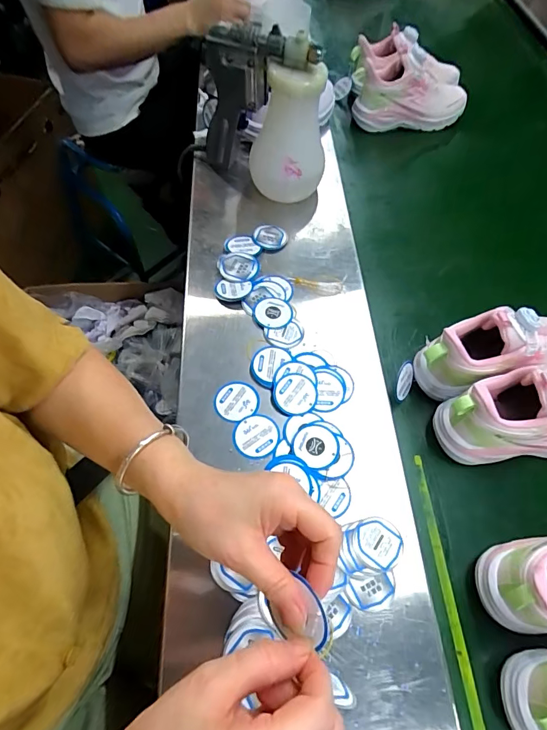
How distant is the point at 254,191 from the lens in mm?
636

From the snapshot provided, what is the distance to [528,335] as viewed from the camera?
0.429 meters

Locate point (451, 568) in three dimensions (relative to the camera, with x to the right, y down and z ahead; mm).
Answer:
(180, 206, 414)

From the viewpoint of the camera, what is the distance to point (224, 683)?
207 millimetres

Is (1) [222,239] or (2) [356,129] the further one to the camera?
(2) [356,129]

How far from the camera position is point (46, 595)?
272 mm

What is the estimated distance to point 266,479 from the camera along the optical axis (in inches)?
10.17

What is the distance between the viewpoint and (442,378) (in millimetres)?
464

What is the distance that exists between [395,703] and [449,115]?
0.853 m

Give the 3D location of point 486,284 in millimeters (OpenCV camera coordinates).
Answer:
(312, -117, 603)

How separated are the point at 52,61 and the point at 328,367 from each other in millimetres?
896

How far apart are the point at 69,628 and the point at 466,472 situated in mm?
402

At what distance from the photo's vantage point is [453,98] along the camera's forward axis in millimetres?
727

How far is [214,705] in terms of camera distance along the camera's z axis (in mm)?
198

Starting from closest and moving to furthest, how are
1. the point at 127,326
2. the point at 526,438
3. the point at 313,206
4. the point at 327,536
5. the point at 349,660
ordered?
the point at 327,536 → the point at 349,660 → the point at 526,438 → the point at 313,206 → the point at 127,326

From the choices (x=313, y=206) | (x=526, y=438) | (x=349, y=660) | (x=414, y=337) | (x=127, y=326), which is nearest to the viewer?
(x=349, y=660)

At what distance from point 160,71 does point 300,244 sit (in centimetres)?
62.4

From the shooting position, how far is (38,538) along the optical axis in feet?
0.871

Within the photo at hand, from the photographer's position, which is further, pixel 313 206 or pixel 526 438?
pixel 313 206

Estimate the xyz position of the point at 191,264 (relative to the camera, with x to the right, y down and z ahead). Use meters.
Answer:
(-0.109, -0.134, 0.558)

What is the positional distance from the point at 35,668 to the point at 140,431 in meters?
0.168

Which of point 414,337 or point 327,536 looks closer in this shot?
point 327,536

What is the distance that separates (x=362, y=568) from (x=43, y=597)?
25.8 centimetres
